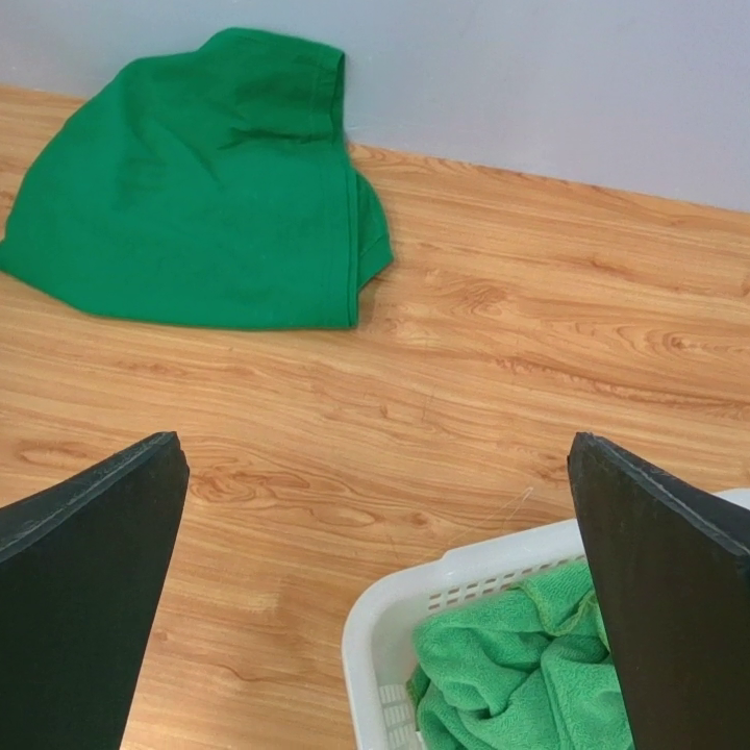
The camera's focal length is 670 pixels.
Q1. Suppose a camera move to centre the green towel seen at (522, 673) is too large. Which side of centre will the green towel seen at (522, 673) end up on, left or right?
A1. left

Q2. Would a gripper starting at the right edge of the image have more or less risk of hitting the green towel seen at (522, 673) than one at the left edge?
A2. more

